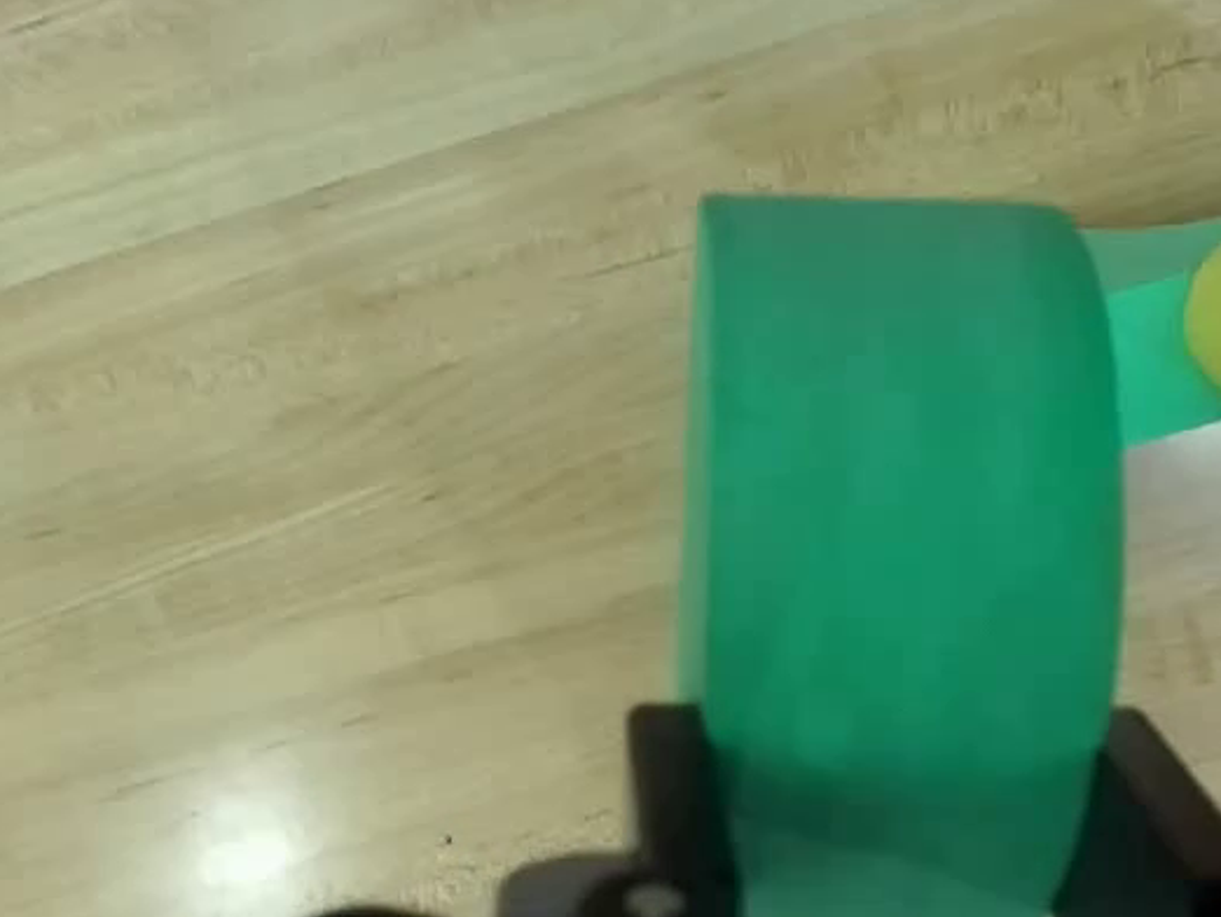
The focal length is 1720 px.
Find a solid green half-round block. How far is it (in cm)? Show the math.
Location: (901, 574)
Endpoints: (684, 560), (1122, 573)
Span in pixels = sqrt((1122 - 684)^2 + (573 - 560)^2) = 438 px
Physical span: about 4.0 cm
Depth = focal length * physical span / span in pixels = 1720 * 4.0 / 438 = 15.7 cm
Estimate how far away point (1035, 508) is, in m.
0.155
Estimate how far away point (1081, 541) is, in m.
0.154
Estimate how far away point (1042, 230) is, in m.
0.173
